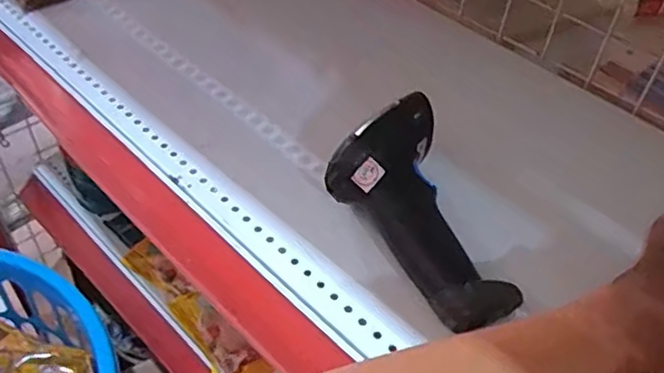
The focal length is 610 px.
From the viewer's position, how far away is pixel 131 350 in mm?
935

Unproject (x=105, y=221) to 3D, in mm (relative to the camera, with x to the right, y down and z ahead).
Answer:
(-286, 44, 775)

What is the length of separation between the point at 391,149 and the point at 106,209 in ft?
1.58

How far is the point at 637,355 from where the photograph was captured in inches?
12.96

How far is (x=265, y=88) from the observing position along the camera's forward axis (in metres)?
0.80

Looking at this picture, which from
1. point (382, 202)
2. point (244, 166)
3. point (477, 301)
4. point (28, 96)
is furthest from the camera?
point (244, 166)

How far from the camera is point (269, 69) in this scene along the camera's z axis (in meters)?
0.79

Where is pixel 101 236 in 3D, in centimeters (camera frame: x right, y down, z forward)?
(-29.6, 6.5, 78.6)

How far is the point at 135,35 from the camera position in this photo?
2.200 feet

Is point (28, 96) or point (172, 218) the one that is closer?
point (28, 96)

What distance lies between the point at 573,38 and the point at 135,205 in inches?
22.57

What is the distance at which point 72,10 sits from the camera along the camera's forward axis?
0.61 m

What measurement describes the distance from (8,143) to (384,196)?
2.119 ft

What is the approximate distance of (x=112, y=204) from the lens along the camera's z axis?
2.542 feet

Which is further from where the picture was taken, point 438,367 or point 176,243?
point 176,243

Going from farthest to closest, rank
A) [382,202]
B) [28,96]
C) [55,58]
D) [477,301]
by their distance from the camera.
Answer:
[28,96] → [55,58] → [382,202] → [477,301]

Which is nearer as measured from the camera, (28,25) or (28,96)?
(28,25)

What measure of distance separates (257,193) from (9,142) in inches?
13.69

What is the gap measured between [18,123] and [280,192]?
367 millimetres

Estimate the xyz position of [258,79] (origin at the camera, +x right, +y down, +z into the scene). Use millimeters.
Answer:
(-95, -137, 791)

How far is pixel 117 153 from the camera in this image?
76.1cm

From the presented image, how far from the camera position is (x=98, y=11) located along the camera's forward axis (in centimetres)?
62.7

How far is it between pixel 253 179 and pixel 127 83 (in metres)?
0.22
